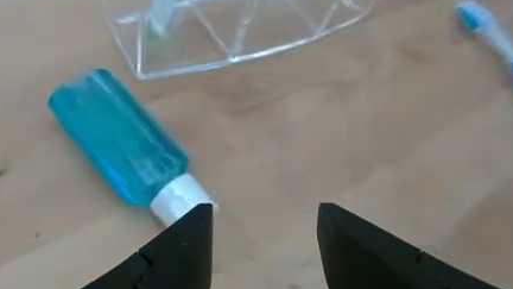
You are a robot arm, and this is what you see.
1. Which of the image's two halves, left or right, should you print if you want the blue tube in the print?
(A) left (B) right
A
2. As the camera sees it, on which side, left or right, is the station free to be touched without a sideways swipe also catching the blue tube?
(A) left (B) right
B
3. Picture a shutter sliding down over the image from the top. Which gets covered first: the blue tube or the station?
(A) the station (B) the blue tube
A
4. If the image is revealed gradually from the bottom up, which of the station or the blue tube appears last?
(A) the blue tube (B) the station
B
5. Using a depth slice that isolates whichever of the station and the blue tube is nearer, would the slice contain the blue tube?
(A) yes (B) no
A
6. For the blue tube and the station to be equally far from the camera by moving only the station, should the station go toward the camera or away from the camera?
(A) away from the camera (B) toward the camera
B
